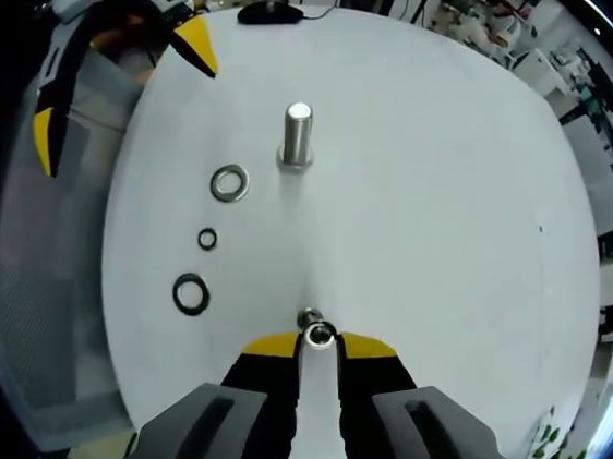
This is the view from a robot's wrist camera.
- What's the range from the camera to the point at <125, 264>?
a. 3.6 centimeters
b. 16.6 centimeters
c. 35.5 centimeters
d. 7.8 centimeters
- b.
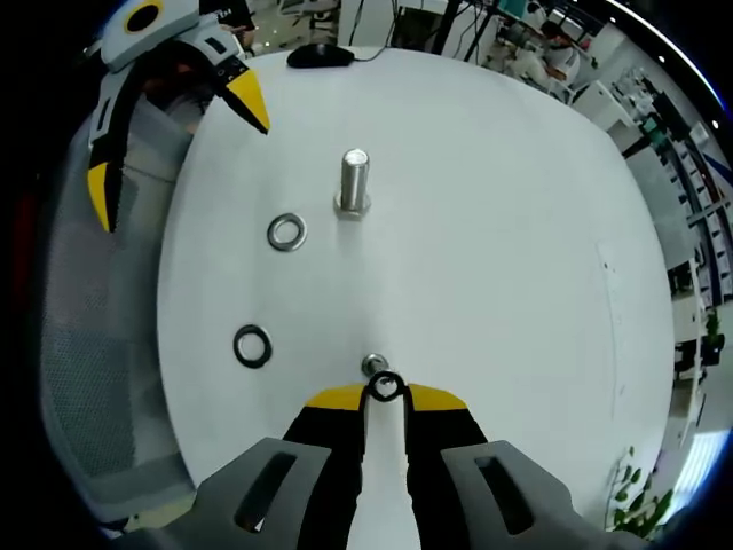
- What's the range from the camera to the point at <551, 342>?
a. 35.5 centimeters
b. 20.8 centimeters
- b.
